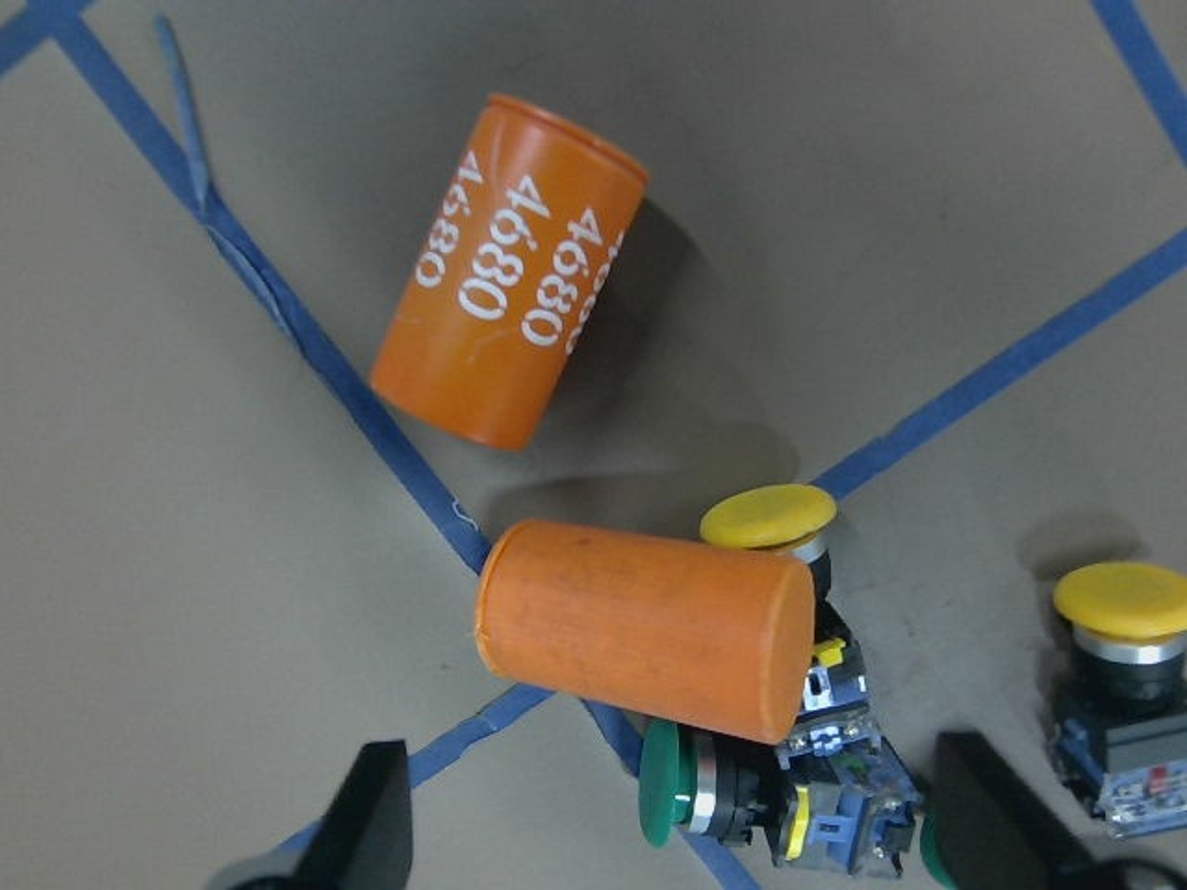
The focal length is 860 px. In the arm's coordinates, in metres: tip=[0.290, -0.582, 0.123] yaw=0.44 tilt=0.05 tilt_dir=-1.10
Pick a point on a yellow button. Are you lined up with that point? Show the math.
Yellow button: pixel (1126, 601)
Spot straight below the gripper: (652, 662)
Gap right in the picture ≈ 0.141 m
Gap up in the picture ≈ -0.005 m (measured parallel to the ground, though from here the point appears above the landing spot)
Picture right, in the arm's axes = (cos(yaw), sin(yaw)) = (cos(0.44), sin(0.44)) = (0.905, 0.426)
Picture up, in the arm's axes = (-sin(yaw), cos(yaw)) = (-0.426, 0.905)
Move = gap right × picture right + gap up × picture up = 0.141 × (0.905, 0.426) + (-0.005) × (-0.426, 0.905) = (0.130, 0.056) m
New position = tip + move = (0.290, -0.582) + (0.130, 0.056) = (0.420, -0.526) m
Length of the move = √(0.130² + 0.056²) = 0.142 m
Lined up (within 0.02 m)? 0.142 ≥ 0.02, so no
